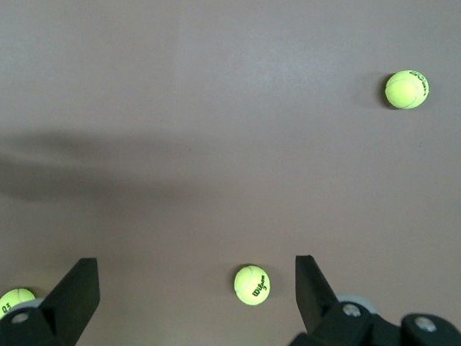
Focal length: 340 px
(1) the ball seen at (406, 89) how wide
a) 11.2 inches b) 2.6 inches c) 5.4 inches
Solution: b)
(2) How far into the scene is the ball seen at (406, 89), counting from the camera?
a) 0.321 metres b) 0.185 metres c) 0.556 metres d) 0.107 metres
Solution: c)
